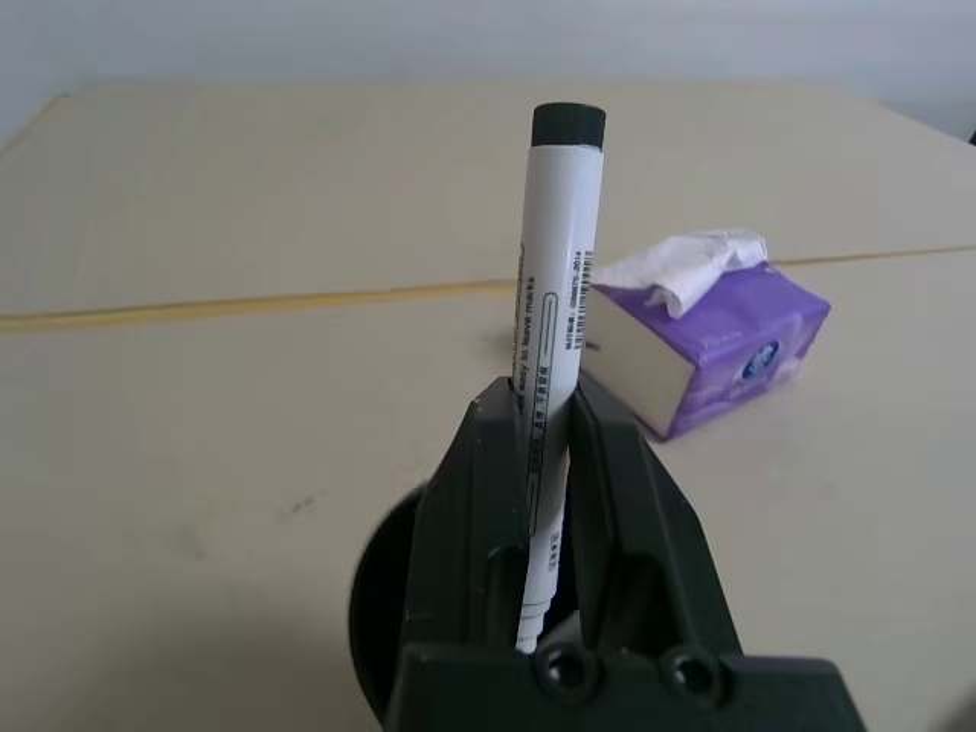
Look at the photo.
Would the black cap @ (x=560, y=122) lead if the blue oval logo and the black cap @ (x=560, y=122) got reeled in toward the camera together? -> yes
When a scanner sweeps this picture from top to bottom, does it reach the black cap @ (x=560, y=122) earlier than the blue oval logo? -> yes
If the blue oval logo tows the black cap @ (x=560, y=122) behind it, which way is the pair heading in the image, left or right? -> right
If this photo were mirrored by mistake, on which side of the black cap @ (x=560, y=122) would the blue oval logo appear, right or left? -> left
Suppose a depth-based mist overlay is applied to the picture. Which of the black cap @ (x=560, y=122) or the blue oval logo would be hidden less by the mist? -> the black cap
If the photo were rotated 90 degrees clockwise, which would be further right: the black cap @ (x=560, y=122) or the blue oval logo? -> the black cap
